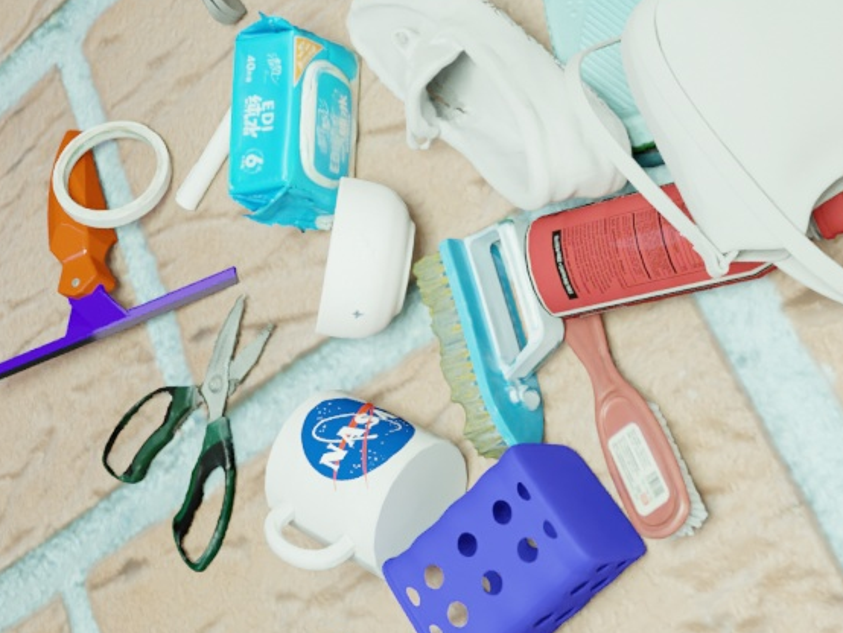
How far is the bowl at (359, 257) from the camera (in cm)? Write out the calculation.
Edge pixels: (378, 183), (355, 338)
Physical size across the line of sight ≈ 10.2 cm
Size in pixels = √((378 − 355)² + (338 − 183)²) = 157 px
Focal length ≈ 1400 px
Depth = focal length × physical size / size in pixels = 1400 × 10.2 / 157 = 91.0 cm
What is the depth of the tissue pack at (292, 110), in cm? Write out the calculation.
Edge pixels: (292, 24), (281, 226)
Physical size across the line of sight ≈ 13.9 cm
Size in pixels = √((292 − 281)² + (226 − 24)²) = 202 px
Depth = focal length × physical size / size in pixels = 1400 × 13.9 / 202 = 96.3 cm
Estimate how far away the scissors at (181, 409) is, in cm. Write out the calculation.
Edge pixels: (117, 480), (273, 326)
Physical size across the line of sight ≈ 16.3 cm
Size in pixels = √((273 − 117)² + (480 − 326)²) = 219 px
Depth = focal length × physical size / size in pixels = 1400 × 16.3 / 219 = 104.2 cm
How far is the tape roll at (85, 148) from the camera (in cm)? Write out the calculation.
Edge pixels: (51, 174), (171, 174)
Physical size across the line of sight ≈ 9.4 cm
Size in pixels = 171 − 51 = 120 px
Depth = focal length × physical size / size in pixels = 1400 × 9.4 / 120 = 109.7 cm
